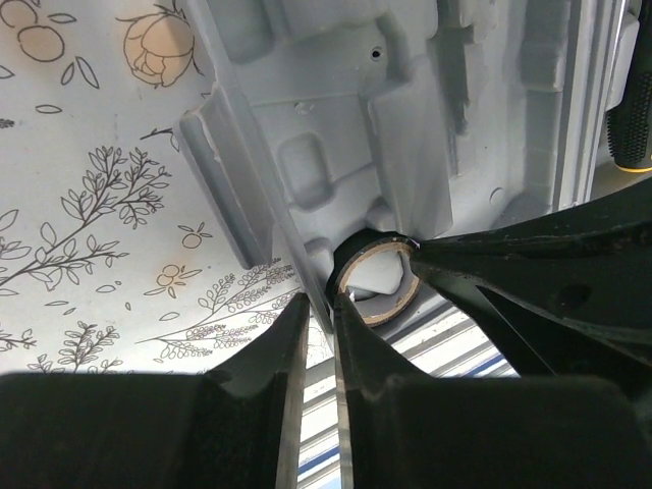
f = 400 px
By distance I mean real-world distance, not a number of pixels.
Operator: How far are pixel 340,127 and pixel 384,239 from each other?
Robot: 4.3 centimeters
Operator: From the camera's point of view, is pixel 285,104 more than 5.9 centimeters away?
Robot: Yep
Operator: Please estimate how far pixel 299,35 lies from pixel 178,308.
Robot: 9.7 centimeters
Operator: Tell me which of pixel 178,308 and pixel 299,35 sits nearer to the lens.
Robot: Pixel 299,35
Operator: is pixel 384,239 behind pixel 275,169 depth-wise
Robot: Yep
